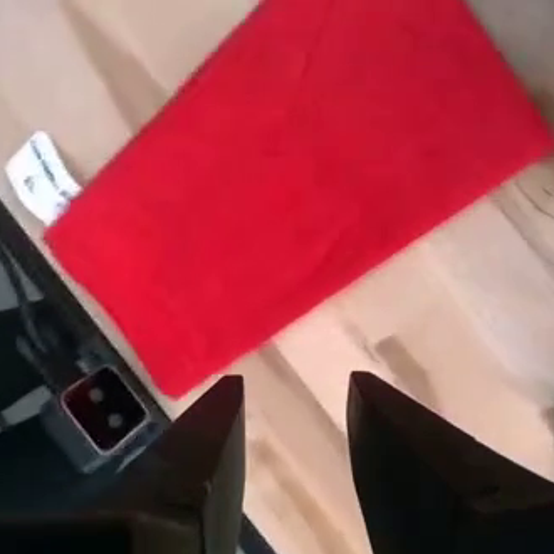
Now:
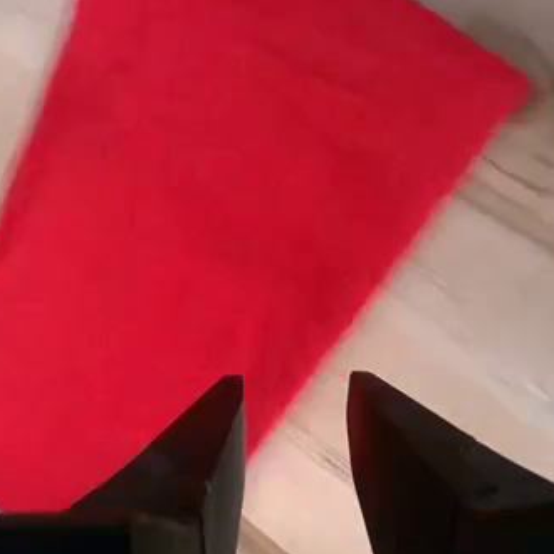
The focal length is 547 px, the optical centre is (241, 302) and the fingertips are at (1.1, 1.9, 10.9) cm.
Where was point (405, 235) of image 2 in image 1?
[455, 206]
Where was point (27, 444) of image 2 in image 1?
[138, 271]
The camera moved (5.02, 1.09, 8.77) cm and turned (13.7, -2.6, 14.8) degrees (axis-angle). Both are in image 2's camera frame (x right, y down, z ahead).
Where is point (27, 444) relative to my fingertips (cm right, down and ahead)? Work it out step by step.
Same point in image 1: (138, 271)
Lens distortion: small
Corrected for the turn = (138, 271) rotated by (-13.7, 2.6, -14.8) degrees = (174, 426)
Shift in x = 174 - 27 = 147 px
Pixels from centre = 174 - 241 = -67 px
Depth = (focal length · move right - pixels from centre · move ahead) / shift = (547 · 5.02 - (-67) · 8.77) / 147 = (2745.94 - (-587.59)) / 147 = 3333.53 / 147 = 22.7 cm
Right of the camera = (x - centre x) · depth / focal length = (27 - 241) · 22.7 / 547 = -8.9 cm
Down from the camera = (y - centre y) · depth / focal length = (444 - 302) · 22.7 / 547 = 5.9 cm
Offset = (right, down, depth) - fingertips = (-8.9, 5.9, 22.7) - (1.1, 1.9, 10.9) = (-10.0, 4.0, 11.8) cm
Between the fingers? no
